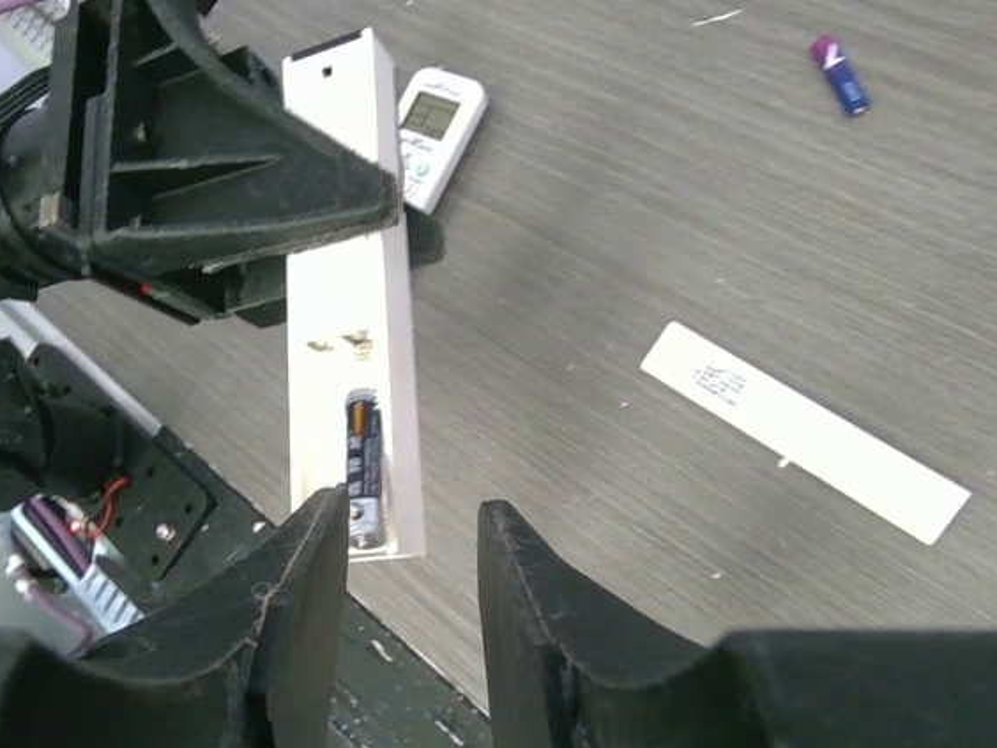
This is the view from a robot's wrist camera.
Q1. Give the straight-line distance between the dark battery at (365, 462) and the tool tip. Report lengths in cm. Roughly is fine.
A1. 5 centimeters.

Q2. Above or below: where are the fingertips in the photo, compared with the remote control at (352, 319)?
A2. Below.

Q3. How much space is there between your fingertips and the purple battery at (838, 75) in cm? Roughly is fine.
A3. 36 centimeters.

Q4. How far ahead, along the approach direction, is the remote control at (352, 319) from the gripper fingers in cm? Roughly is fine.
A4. 7 centimeters.

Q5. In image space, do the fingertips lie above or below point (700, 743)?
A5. Above.

